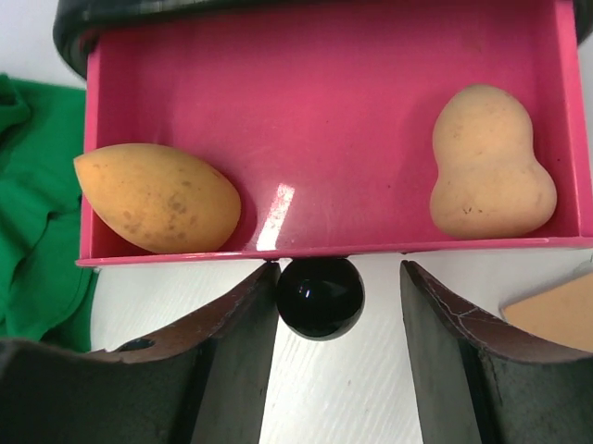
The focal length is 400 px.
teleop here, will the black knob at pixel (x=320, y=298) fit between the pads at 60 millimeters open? Yep.
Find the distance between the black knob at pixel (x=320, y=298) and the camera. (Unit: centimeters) It's roughly 12.1 centimeters from the lens.
